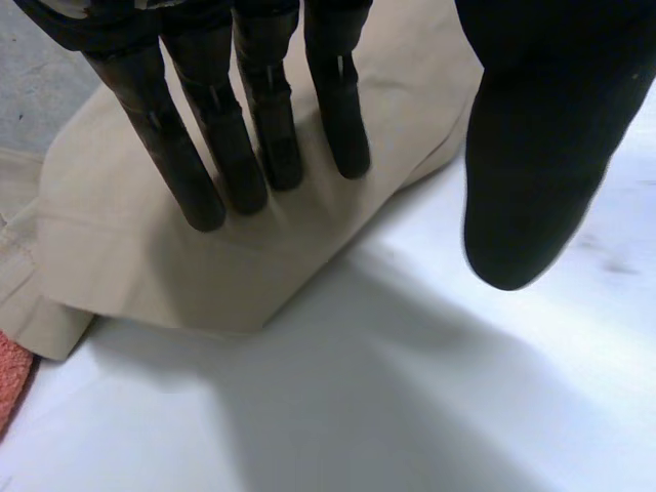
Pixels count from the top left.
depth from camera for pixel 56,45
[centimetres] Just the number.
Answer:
55.9
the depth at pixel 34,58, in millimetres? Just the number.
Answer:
550
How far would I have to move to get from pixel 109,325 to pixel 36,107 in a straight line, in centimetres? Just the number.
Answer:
52.6
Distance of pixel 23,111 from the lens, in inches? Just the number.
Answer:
22.1
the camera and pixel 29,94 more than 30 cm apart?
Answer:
Yes
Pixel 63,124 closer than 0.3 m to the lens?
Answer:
No
